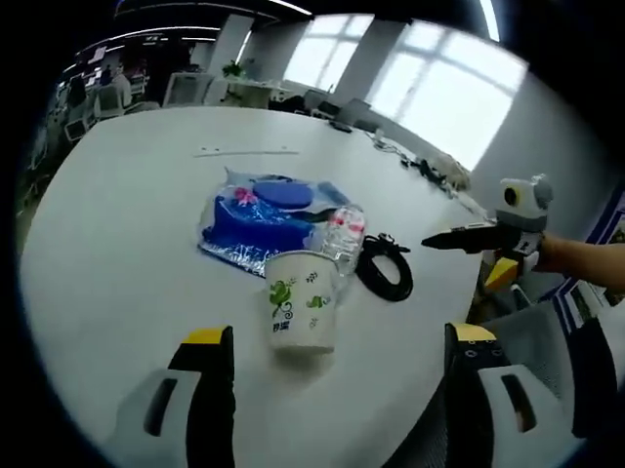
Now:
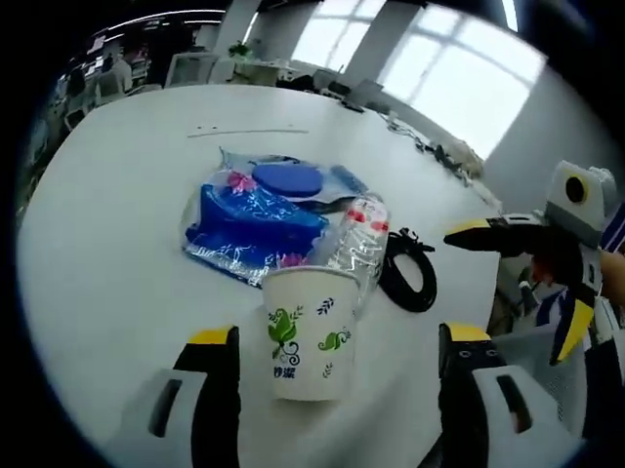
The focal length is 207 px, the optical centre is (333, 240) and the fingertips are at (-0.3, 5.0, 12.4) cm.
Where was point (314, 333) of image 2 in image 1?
[303, 295]
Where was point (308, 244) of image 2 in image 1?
[299, 243]
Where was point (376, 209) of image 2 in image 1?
[355, 216]
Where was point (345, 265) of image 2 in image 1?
[328, 257]
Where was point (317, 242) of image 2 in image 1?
[307, 241]
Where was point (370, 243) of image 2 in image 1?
[349, 240]
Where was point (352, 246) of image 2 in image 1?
[334, 243]
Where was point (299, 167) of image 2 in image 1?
[291, 184]
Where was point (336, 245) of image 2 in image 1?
[321, 243]
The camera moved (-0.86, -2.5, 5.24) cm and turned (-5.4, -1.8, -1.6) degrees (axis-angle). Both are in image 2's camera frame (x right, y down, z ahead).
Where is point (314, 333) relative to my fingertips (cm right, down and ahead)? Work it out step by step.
Match in image 1: (303, 295)
Lens distortion: too large to triangulate
Depth ≈ 10.9 cm
Right of the camera ≈ -1.1 cm
Down from the camera ≈ 5.3 cm
From the fingertips = (right, down, depth) − fingertips = (-1.1, 5.3, 10.9) − (-0.3, 5.0, 12.4) = (-0.8, 0.3, -1.5) cm
Between the fingers? yes
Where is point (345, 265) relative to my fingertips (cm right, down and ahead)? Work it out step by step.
Match in image 1: (328, 257)
Lens distortion: small
With the camera's turn undone = (328, 257) rotated by (5.4, 1.8, 1.6) degrees = (334, 237)
Disparity in y = 237 − 265 = -28 px
Pixels from centre = 237 − 240 = -3 px
Depth = (focal length × move down − pixels from centre × move ahead) ÷ disparity = (207 × (-2.5) − (-3) × 5.24) ÷ (-28) = (-517.5 − (-15.72)) ÷ (-28) = -501.78 ÷ (-28) = 17.9 cm
Right of the camera = (x − centre x) × depth ÷ focal length = (345 − 333) × 17.9 ÷ 207 = 1.0 cm
Down from the camera = (y − centre y) × depth ÷ focal length = (265 − 240) × 17.9 ÷ 207 = 2.2 cm
From the fingertips = (right, down, depth) − fingertips = (1.0, 2.2, 17.9) − (-0.3, 5.0, 12.4) = (1.3, -2.8, 5.5) cm
Between the fingers? no
